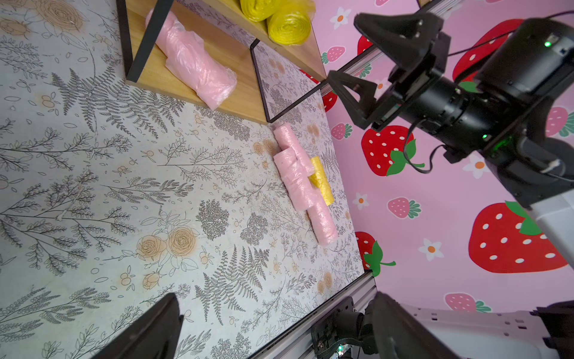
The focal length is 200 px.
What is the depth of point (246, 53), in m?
0.504
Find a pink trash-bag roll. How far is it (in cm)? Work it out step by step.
Location: (190, 62)
Edges: (177, 77), (204, 48)
Size in pixels = sqrt((204 - 177)**2 + (77 - 48)**2) = 40 px
Physical size ~ 6.2 cm
Distance from the camera = focal length * physical size / size in pixels = 200 * 6.2 / 40 = 31.0 cm
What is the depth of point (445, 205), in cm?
59.1
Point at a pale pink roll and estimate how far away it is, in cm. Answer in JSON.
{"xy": [285, 137], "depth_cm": 48.6}
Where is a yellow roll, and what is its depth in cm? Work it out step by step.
Location: (317, 178)
Edges: (310, 159), (328, 205)
Size in pixels = sqrt((328 - 310)**2 + (205 - 159)**2) = 49 px
Physical size ~ 12.8 cm
Distance from the camera = focal length * physical size / size in pixels = 200 * 12.8 / 49 = 52.2 cm
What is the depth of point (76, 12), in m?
0.270
